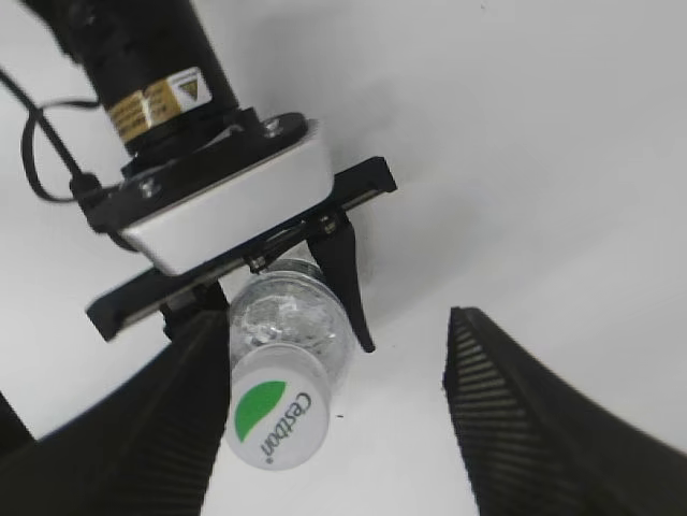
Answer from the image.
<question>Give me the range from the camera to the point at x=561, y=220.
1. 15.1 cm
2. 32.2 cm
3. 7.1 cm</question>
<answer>2. 32.2 cm</answer>
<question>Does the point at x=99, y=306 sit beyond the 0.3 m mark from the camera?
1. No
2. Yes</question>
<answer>1. No</answer>
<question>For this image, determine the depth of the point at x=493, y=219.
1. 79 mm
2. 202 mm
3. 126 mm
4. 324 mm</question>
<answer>4. 324 mm</answer>
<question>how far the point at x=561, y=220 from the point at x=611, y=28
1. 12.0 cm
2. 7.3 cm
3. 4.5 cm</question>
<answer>1. 12.0 cm</answer>
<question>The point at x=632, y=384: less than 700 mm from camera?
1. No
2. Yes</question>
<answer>2. Yes</answer>
